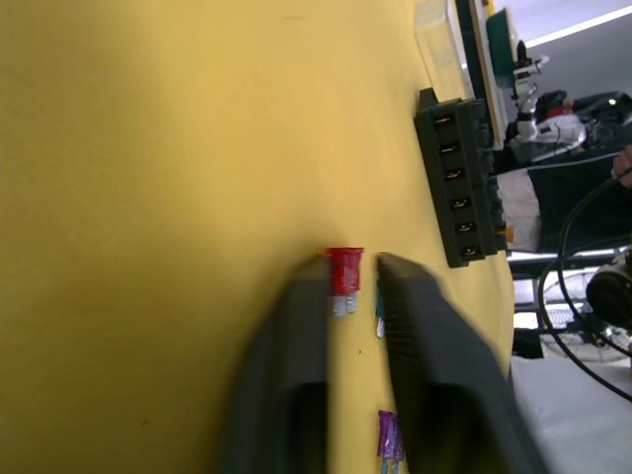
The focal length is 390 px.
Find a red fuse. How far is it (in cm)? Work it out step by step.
Location: (343, 268)
Edge pixels: (345, 247), (345, 314)
Span in the image = 314 - 247 = 67 px
True span ≈ 1.8 cm
Depth = focal length * true span / span in the image = 390 * 1.8 / 67 = 10.5 cm
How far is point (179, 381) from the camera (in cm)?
6.0
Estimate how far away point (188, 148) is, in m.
0.066
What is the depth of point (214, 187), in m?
0.070
